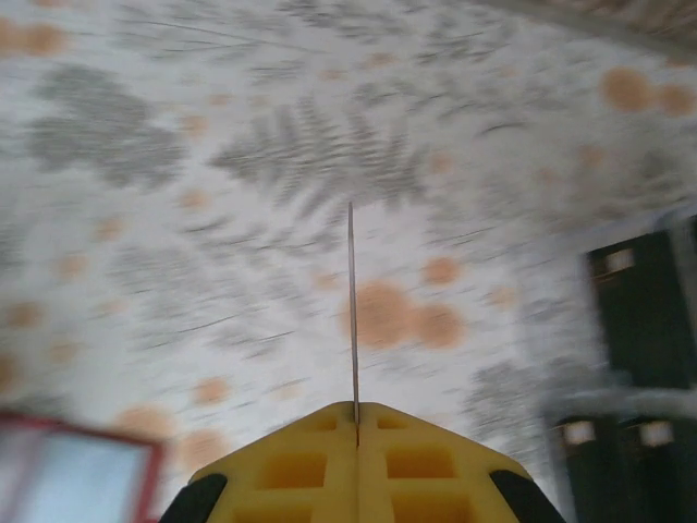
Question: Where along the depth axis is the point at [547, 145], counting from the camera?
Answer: 12.6 in

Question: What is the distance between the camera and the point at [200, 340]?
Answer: 11.2 in

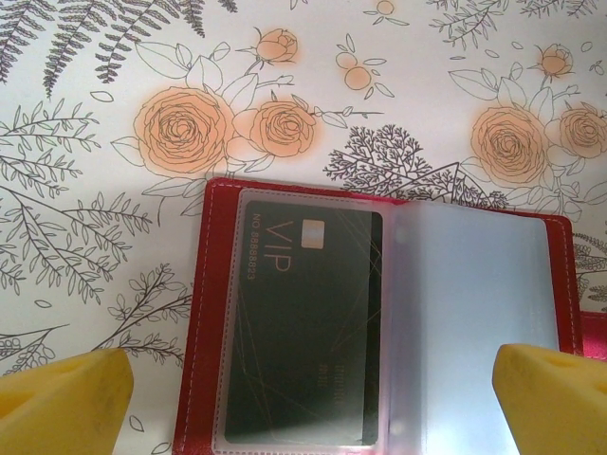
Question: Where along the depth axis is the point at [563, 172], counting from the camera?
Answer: 6.8 in

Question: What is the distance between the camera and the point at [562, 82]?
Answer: 7.2 in

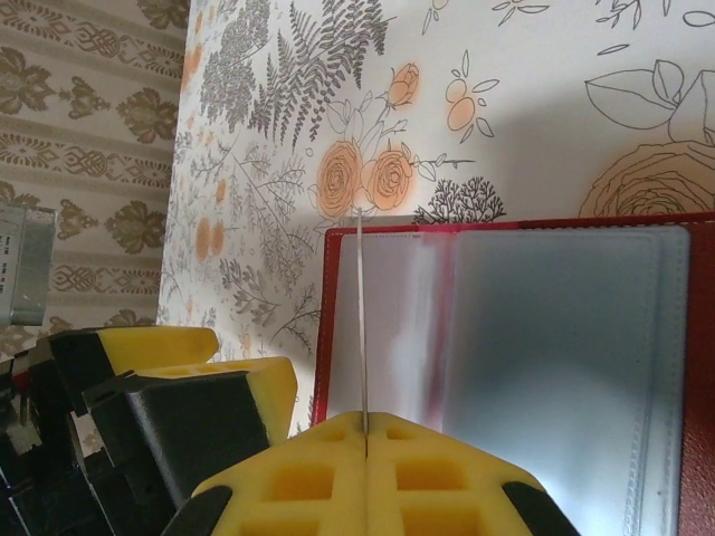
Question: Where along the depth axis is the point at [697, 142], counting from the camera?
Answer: 3.9 in

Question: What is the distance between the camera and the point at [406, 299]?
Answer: 6.7 in

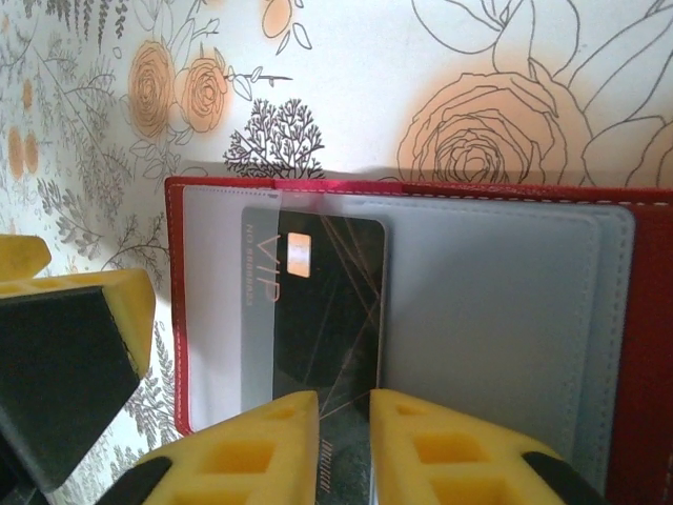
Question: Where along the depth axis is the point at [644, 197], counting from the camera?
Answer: 2.6 in

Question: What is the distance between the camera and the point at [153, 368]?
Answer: 7.6 in

